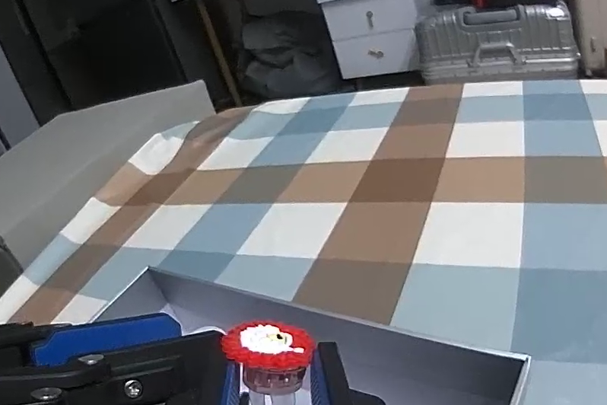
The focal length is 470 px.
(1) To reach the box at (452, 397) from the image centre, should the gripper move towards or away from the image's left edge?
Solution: away from
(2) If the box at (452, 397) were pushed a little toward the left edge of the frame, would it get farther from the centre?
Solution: no
